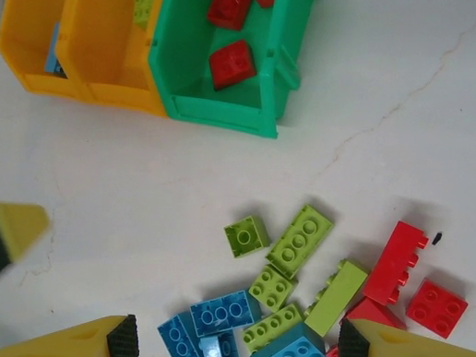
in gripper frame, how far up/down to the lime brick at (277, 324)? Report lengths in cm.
17.5 centimeters down
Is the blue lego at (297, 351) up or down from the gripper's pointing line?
down
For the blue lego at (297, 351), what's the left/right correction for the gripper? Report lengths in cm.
5.0 centimeters to the right
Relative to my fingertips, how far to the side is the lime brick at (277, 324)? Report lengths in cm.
3.7 centimeters to the right
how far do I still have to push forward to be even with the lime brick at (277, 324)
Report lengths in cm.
around 17.9 centimeters
